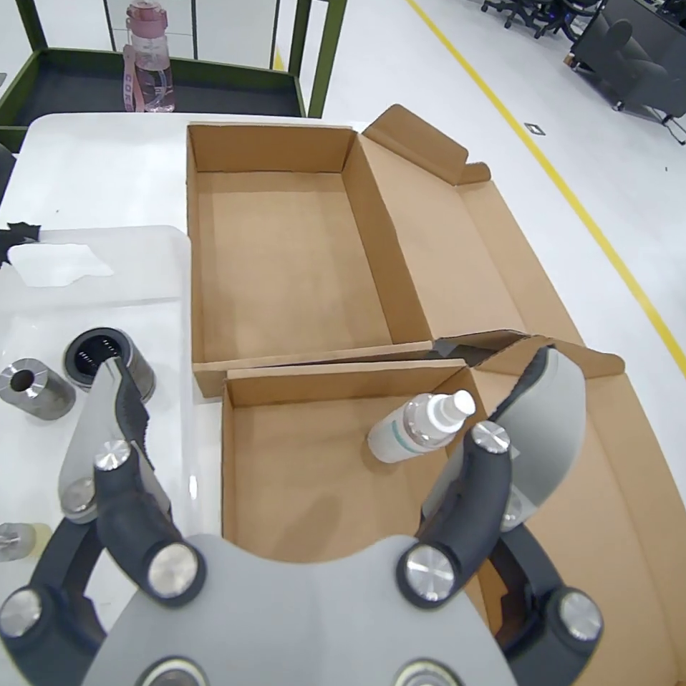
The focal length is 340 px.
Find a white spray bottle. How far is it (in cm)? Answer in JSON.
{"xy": [421, 427], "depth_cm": 23.2}
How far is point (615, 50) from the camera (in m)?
2.159
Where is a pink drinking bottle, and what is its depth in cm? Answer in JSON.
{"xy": [145, 56], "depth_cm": 68.9}
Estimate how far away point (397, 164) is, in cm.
45.3
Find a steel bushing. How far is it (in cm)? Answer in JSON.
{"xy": [35, 386], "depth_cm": 25.6}
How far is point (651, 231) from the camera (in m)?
1.664
